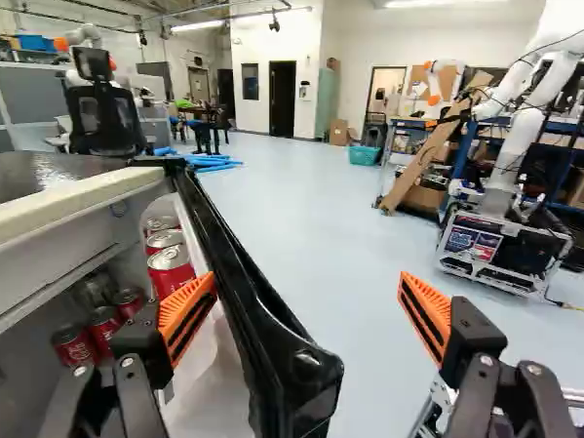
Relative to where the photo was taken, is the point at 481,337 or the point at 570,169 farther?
the point at 570,169

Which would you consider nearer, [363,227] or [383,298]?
[383,298]

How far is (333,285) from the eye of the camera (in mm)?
1361

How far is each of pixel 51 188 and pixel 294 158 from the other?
4.590m

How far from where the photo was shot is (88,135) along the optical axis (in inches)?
62.48

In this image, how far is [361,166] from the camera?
436.7cm

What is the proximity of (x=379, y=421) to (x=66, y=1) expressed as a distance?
30.877 ft

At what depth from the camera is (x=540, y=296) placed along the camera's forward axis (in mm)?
1186

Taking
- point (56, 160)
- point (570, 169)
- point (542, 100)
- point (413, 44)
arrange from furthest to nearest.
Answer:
point (413, 44) > point (570, 169) > point (542, 100) > point (56, 160)

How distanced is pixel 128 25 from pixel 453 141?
8.711 m

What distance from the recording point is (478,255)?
1.308 metres

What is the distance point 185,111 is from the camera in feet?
17.796

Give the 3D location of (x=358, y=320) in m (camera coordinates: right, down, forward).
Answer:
(0.332, 0.508, 1.134)

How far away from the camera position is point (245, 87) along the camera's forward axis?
7576mm

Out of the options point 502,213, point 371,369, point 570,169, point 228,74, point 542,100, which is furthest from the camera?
point 228,74

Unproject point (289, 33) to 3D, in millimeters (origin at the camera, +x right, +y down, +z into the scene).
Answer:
(-70, -4986, 6380)

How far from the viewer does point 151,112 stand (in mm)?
3365

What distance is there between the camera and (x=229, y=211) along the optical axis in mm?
2269

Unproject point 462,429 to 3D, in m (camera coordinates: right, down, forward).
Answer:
(0.059, 0.073, 0.074)

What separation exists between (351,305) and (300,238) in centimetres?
74.2

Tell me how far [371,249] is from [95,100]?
6.835 feet

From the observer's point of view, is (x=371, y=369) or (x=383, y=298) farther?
(x=383, y=298)

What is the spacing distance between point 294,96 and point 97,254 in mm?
7437
